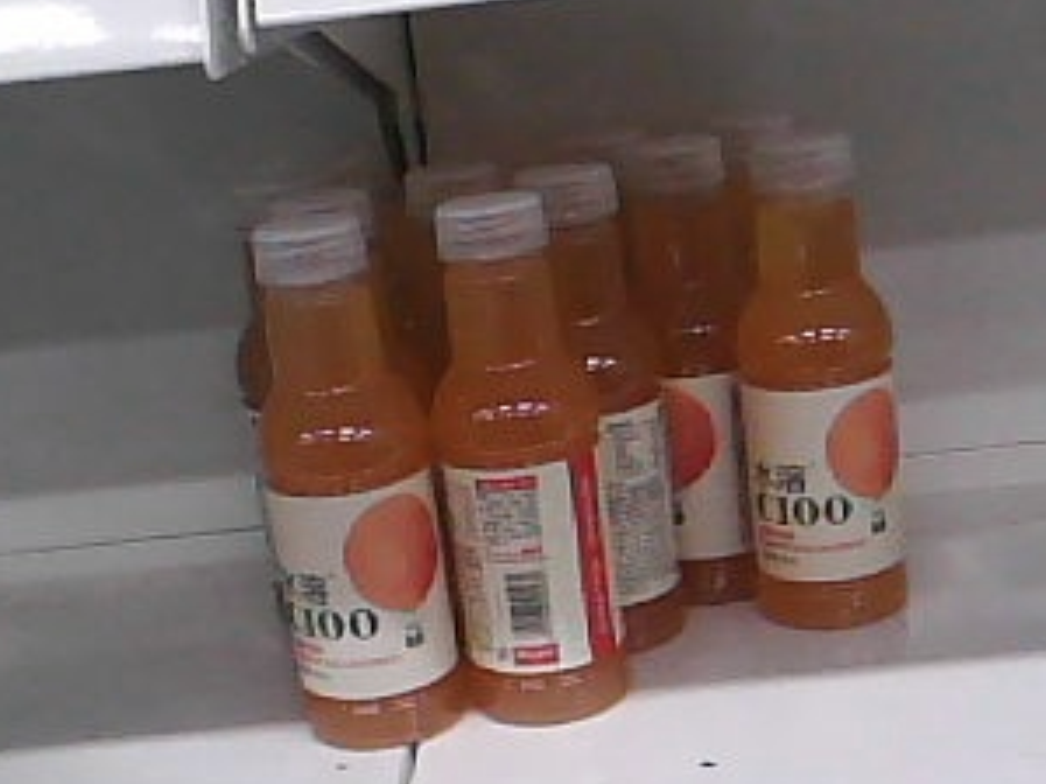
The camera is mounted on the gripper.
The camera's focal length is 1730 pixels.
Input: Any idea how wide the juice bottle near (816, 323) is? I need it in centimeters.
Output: 5.8 cm
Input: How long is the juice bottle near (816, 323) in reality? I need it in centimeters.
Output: 19.8 cm
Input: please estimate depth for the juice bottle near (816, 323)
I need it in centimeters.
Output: 68.4 cm
